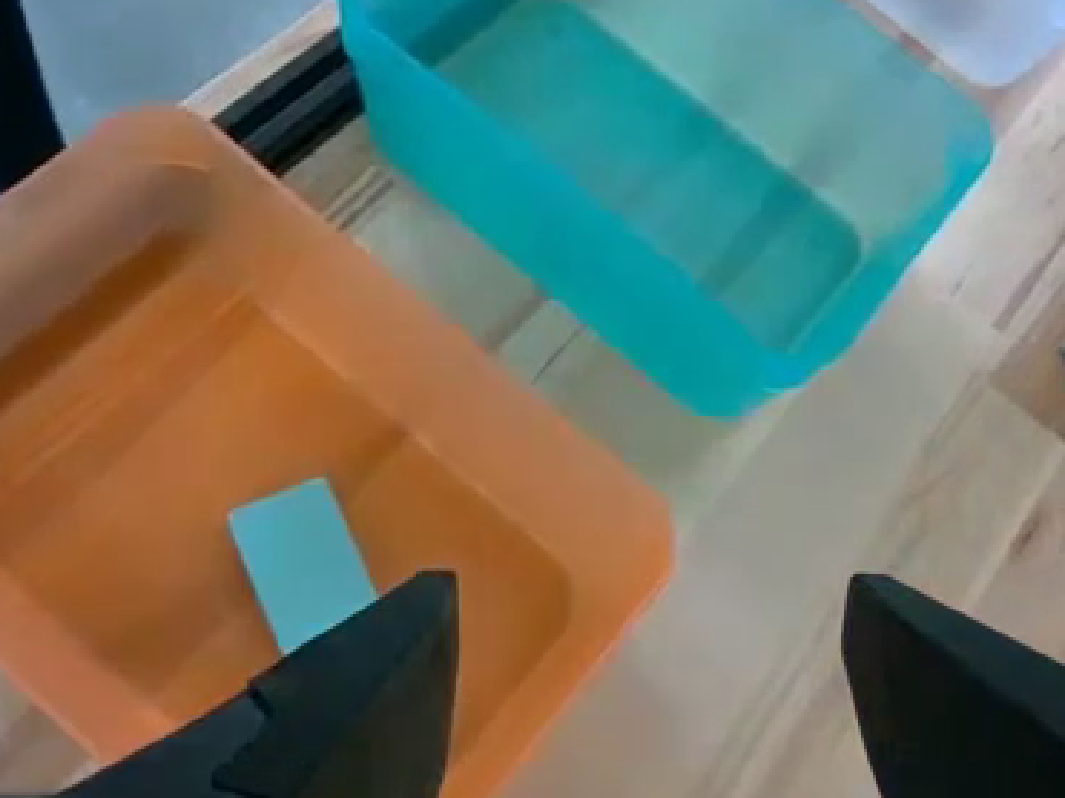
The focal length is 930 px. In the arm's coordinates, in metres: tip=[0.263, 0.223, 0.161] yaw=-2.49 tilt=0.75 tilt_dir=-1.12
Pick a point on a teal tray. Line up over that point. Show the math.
Teal tray: pixel (701, 150)
Going straight down, the gripper lands at: (535, 727)
Offset right in the picture ≈ 0.065 m
Offset up in the picture ≈ 0.218 m
Picture right, in the arm's axes = (cos(yaw), sin(yaw)) = (cos(-2.49), sin(-2.49)) = (-0.795, -0.606)
Picture up, in the arm's axes = (-sin(yaw), cos(yaw)) = (0.606, -0.795)
Move = offset right × picture right + offset up × picture up = 0.065 × (-0.795, -0.606) + 0.218 × (0.606, -0.795) = (0.080, -0.213) m
New position = tip + move = (0.263, 0.223) + (0.080, -0.213) = (0.343, 0.010) m
Length of the move = √(0.080² + (-0.213)²) = 0.228 m
Lined up before the move (within 0.02 m)? 0.228 ≥ 0.02, so no
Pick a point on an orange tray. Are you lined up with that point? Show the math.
Orange tray: pixel (147, 354)
Going straight down, the gripper lands at: (535, 727)
Offset right in the picture ≈ -0.117 m
Offset up in the picture ≈ 0.113 m
Picture right, in the arm's axes = (cos(yaw), sin(yaw)) = (cos(-2.49), sin(-2.49)) = (-0.795, -0.606)
Picture up, in the arm's axes = (-sin(yaw), cos(yaw)) = (0.606, -0.795)
Move = offset right × picture right + offset up × picture up = -0.117 × (-0.795, -0.606) + 0.113 × (0.606, -0.795) = (0.161, -0.019) m
New position = tip + move = (0.263, 0.223) + (0.161, -0.019) = (0.424, 0.204) m
Length of the move = √(0.161² + (-0.019)²) = 0.162 m
Lined up (within 0.02 m)? 0.162 ≥ 0.02, so no
